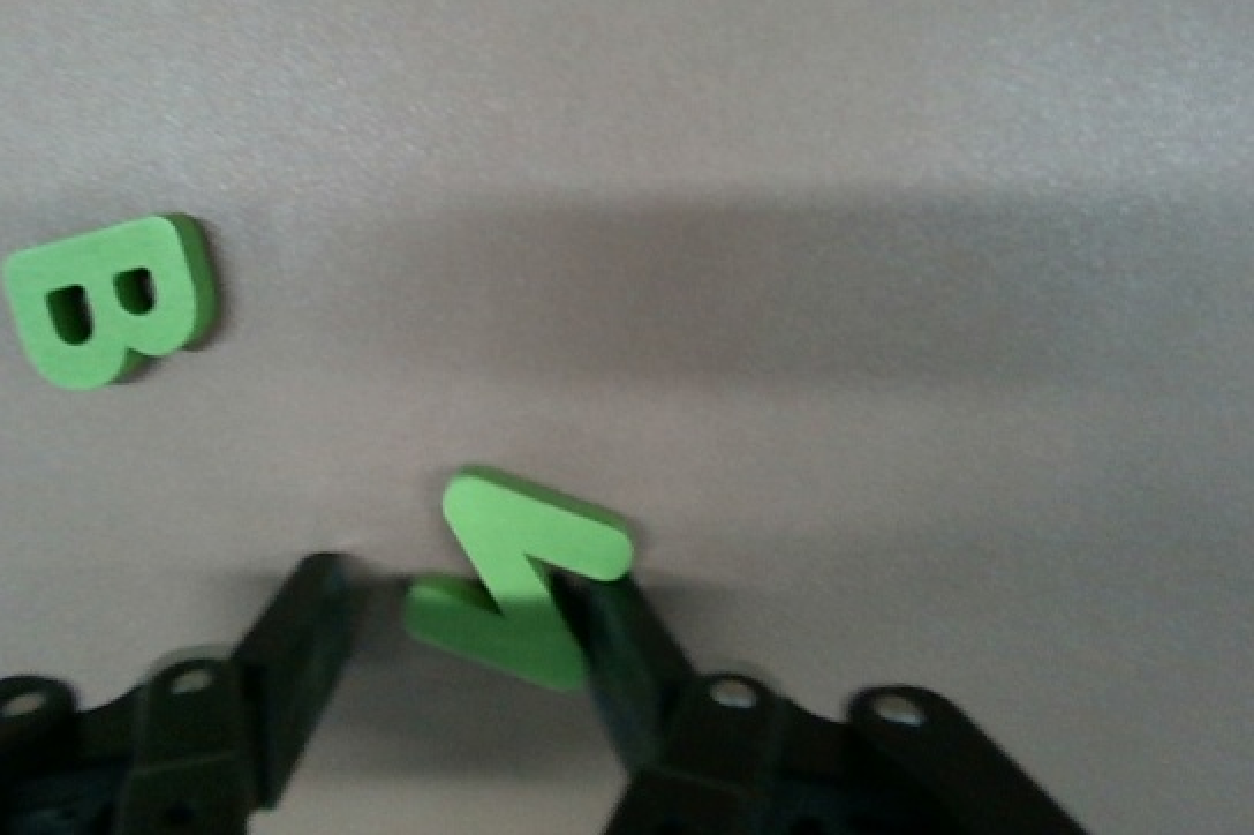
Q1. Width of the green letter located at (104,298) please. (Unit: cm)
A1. Around 2.3 centimeters

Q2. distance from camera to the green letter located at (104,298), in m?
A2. Around 0.143 meters

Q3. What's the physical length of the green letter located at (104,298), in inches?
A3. Around 1.3 inches

